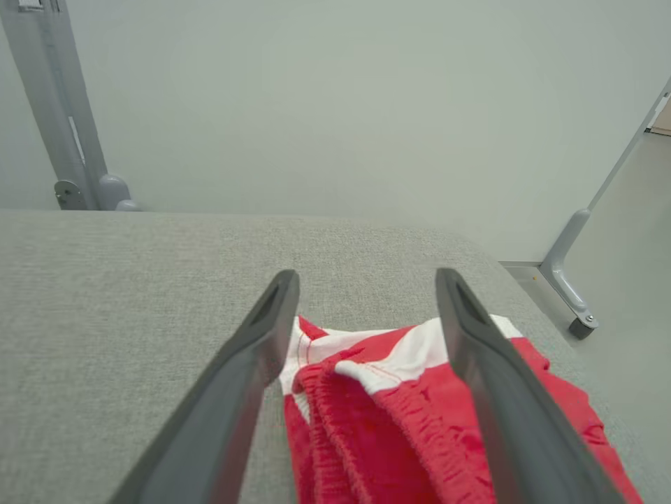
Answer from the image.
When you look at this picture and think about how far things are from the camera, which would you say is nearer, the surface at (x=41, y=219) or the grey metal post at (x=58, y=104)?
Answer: The surface at (x=41, y=219) is closer.
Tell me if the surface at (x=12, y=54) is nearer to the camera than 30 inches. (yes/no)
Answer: Yes.
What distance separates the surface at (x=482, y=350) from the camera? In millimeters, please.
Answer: 76 millimeters, roughly.
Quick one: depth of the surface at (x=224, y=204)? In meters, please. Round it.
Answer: It's roughly 0.58 meters from the lens.
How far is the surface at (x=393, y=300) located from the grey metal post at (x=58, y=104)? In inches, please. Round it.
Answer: About 20 inches, straight-line.
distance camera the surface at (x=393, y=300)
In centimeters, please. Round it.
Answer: Looks like 24 centimeters.
